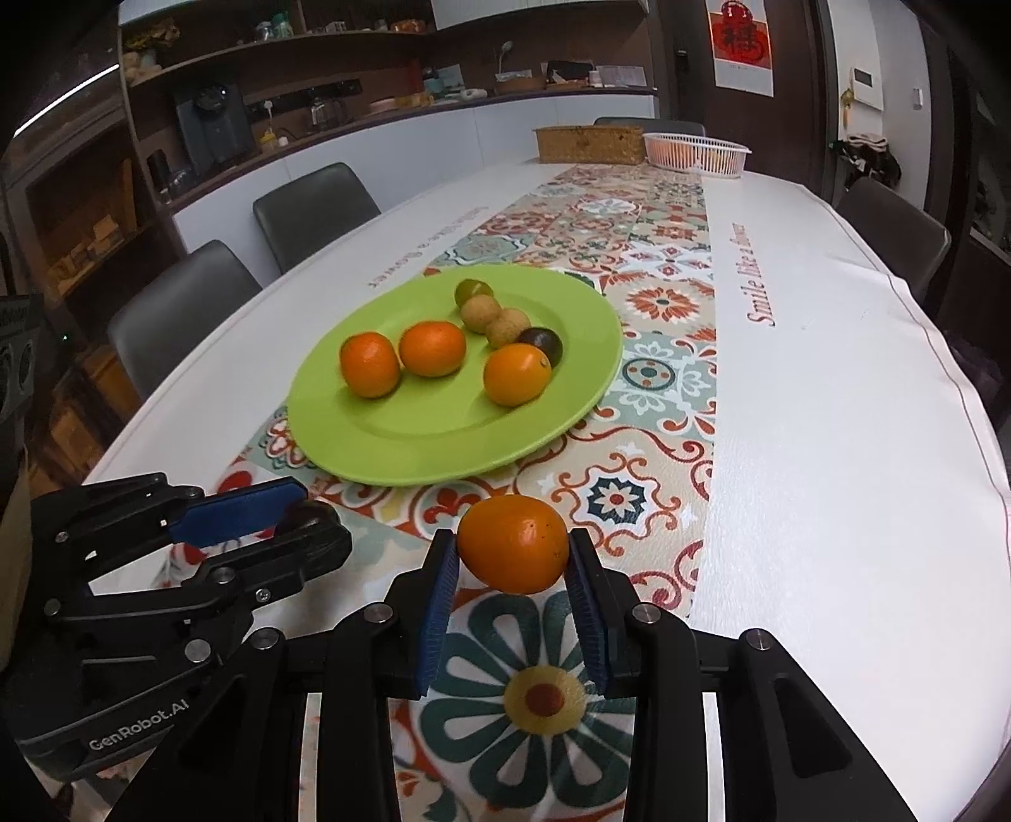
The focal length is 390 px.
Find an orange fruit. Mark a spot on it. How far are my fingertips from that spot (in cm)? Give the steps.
Where the fingertips would meet: at (514, 542), depth ≈ 12.9 cm
Orange fruit: at (510, 540), depth ≈ 10.5 cm
Ahead = object depth − fingertip depth = 10.5 − 12.9 = -2.4 cm
Right of the fingertips ≈ -0.1 cm
Down from the fingertips ≈ -0.7 cm
Straight-line distance = √(ahead² + right² + down²) = √((-2.4)² + (-0.1)² + (-0.7)²) = 2.5 cm
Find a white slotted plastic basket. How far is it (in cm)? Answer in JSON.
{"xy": [679, 152], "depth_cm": 63.9}
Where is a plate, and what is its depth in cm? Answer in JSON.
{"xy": [440, 429], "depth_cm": 20.9}
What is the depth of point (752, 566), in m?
0.14
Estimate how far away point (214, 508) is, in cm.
11.0
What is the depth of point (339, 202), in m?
0.94
